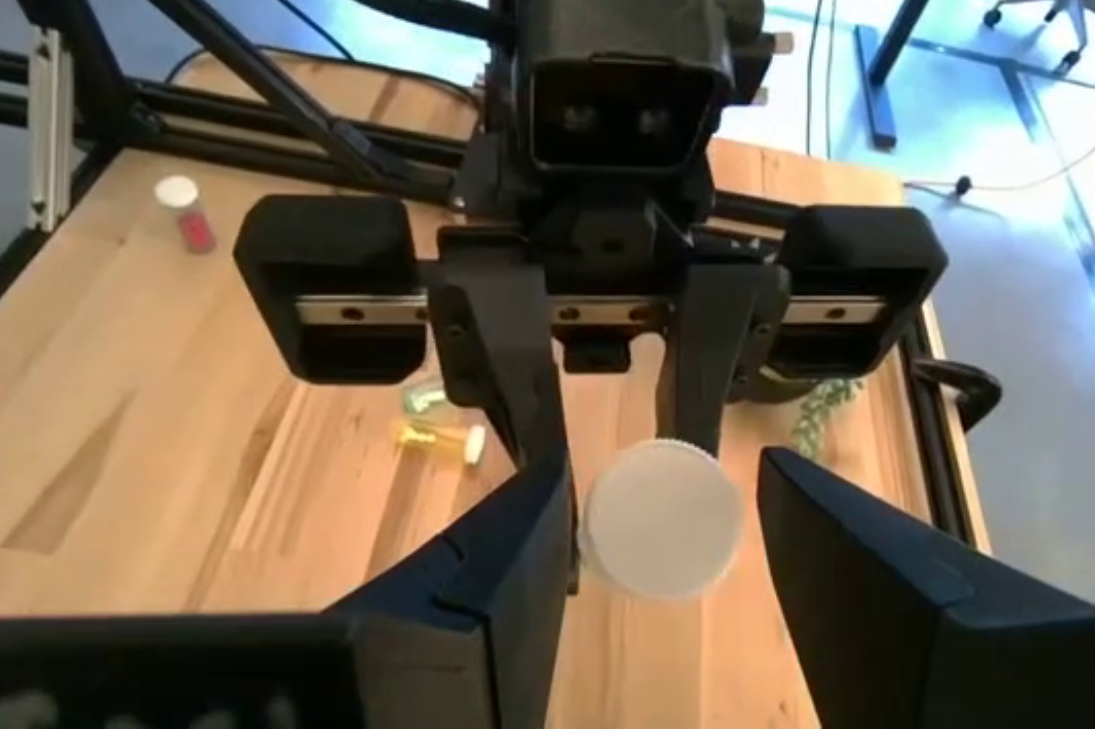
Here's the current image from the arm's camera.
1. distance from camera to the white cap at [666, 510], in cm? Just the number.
11.0
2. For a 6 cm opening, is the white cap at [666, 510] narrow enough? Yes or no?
yes
